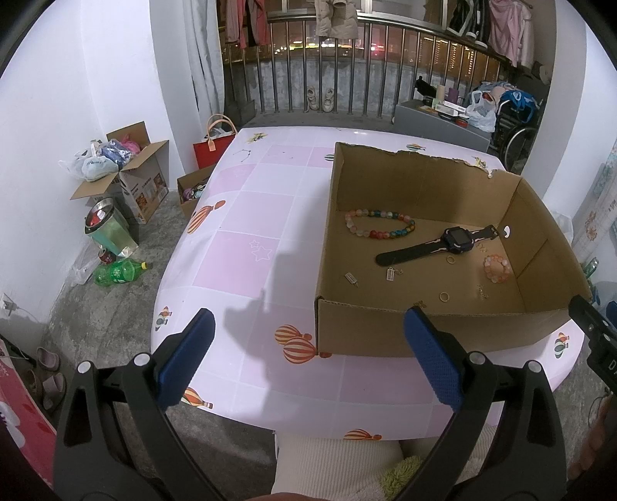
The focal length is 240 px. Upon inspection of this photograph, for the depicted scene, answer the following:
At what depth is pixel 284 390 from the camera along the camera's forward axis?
0.201 m

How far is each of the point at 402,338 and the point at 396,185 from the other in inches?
8.51

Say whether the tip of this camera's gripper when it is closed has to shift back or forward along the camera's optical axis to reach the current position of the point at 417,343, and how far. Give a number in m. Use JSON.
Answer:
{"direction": "back", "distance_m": 0.042}

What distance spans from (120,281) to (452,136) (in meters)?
1.740

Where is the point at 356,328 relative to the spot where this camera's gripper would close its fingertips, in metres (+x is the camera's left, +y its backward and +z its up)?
(-0.034, -0.034, -0.025)

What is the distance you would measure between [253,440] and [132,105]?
150.9cm

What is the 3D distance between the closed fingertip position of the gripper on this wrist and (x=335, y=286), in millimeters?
147

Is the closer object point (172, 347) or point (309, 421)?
point (172, 347)

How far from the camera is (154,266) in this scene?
2.904 feet

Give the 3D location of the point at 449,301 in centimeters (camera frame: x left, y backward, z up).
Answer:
(-17.1, -25.1, -6.8)

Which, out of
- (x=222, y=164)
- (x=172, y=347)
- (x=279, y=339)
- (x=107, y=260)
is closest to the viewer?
(x=172, y=347)

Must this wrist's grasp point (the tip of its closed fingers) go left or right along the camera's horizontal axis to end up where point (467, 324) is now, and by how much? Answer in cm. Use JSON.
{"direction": "right", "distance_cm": 11.4}

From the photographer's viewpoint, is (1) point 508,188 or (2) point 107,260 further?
(2) point 107,260

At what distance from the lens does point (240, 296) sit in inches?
10.60

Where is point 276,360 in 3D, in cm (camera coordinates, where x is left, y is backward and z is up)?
(3.5, -22.0, -11.6)

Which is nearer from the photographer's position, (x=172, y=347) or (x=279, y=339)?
(x=172, y=347)

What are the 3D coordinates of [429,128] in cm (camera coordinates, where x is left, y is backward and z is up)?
(-63.1, -102.8, 63.1)

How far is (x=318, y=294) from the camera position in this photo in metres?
0.140

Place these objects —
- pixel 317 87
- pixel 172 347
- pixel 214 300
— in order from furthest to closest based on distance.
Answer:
pixel 317 87
pixel 214 300
pixel 172 347

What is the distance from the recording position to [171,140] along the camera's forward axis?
97.6cm

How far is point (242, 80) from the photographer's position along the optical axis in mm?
1851

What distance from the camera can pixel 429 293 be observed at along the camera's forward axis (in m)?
0.261

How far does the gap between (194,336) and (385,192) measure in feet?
1.003

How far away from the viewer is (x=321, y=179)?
1.386 feet

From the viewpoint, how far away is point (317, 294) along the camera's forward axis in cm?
14.1

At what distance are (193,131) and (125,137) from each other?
41.3 centimetres

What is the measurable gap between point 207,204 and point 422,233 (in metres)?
0.365
